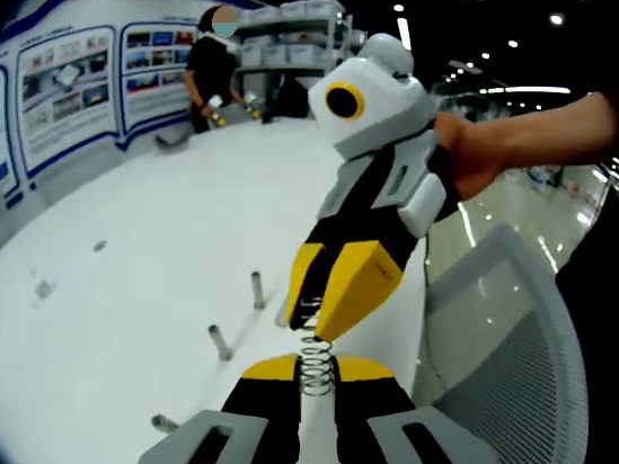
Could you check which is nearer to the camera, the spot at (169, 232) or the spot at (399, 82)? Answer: The spot at (399, 82)
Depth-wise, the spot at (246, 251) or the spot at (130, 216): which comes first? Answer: The spot at (246, 251)
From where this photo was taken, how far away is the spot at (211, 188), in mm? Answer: Roughly 586 mm
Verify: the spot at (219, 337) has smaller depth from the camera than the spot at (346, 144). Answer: No
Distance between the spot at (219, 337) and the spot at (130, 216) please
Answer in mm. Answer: Roughly 446 mm
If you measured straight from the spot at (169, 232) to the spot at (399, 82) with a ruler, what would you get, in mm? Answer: Roughly 453 mm
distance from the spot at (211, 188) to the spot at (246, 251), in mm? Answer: Roughly 290 mm
